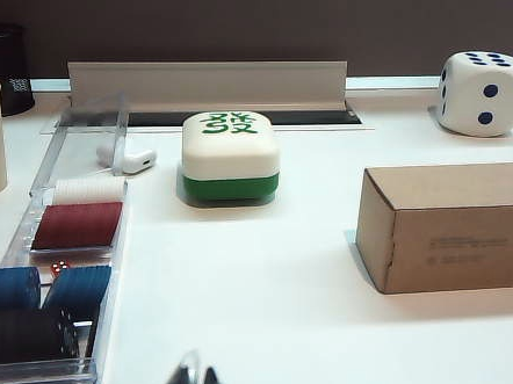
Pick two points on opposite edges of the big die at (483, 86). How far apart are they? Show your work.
Physical size: about 10.2 cm
Endpoints: (474, 136), (491, 52)
Apparent size = sqrt((491 - 474)^2 + (136 - 52)^2) = 86 px
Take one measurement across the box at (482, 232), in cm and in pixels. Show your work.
Physical size: about 9.0 cm
Endpoints: (480, 164), (484, 288)
Apparent size = sqrt((484 - 480)^2 + (288 - 164)^2) = 124 px
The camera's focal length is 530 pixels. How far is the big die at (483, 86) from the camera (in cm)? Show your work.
Depth = focal length * physical size / apparent size = 530 * 10.2 / 86 = 62.9 cm
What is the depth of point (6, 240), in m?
0.419
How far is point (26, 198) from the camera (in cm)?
47.9
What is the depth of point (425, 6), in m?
0.708
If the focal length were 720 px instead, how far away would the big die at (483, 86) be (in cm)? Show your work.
Depth = focal length * physical size / apparent size = 720 * 10.2 / 86 = 85.4 cm
